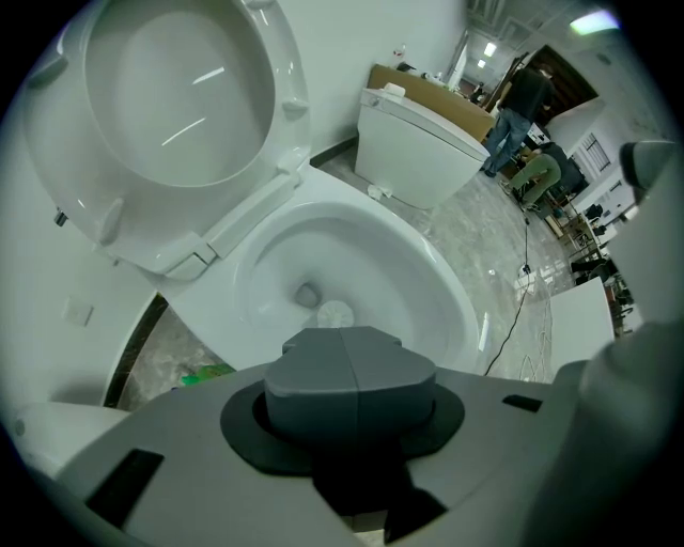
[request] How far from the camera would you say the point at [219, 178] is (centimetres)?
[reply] 19.3
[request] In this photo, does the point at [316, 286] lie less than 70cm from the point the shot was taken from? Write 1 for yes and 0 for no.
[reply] 1
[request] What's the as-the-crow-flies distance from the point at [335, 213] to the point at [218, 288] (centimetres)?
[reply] 24.5
